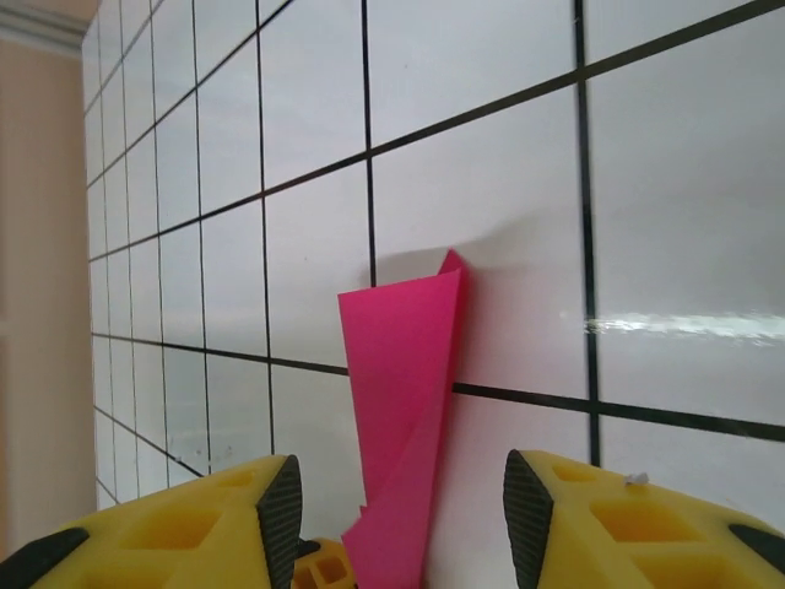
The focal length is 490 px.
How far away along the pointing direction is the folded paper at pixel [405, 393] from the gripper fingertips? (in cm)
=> 9.5 centimetres.
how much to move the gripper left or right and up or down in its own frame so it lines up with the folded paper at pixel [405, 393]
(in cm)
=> Right 0.3 centimetres, then down 5.2 centimetres.
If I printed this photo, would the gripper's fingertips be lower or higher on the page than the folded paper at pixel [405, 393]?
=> Lower.
